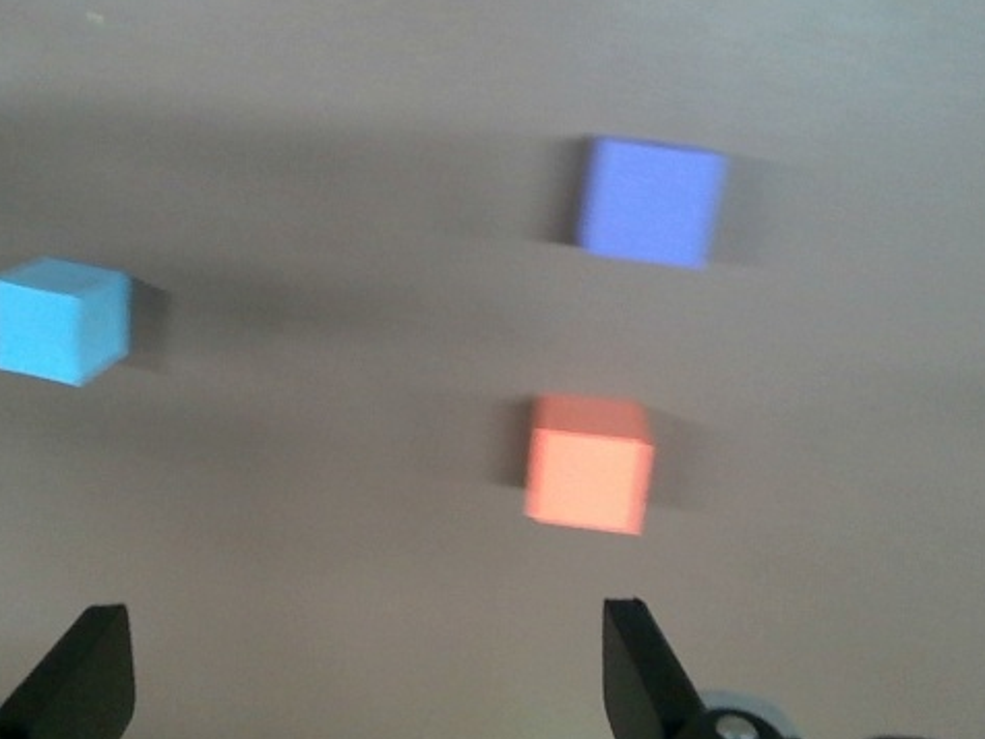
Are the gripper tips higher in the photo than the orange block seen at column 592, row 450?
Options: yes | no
no
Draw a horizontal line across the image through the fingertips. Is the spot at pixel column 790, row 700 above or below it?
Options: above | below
below
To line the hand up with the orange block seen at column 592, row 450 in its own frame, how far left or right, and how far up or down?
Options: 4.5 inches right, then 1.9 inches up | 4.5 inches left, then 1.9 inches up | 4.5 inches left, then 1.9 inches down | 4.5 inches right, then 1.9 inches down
4.5 inches right, then 1.9 inches down
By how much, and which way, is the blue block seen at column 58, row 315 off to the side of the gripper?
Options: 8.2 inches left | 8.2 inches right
8.2 inches left
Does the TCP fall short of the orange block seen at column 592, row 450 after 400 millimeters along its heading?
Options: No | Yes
No
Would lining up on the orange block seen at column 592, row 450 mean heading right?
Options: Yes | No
Yes
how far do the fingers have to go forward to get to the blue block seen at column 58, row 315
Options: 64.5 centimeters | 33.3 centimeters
33.3 centimeters
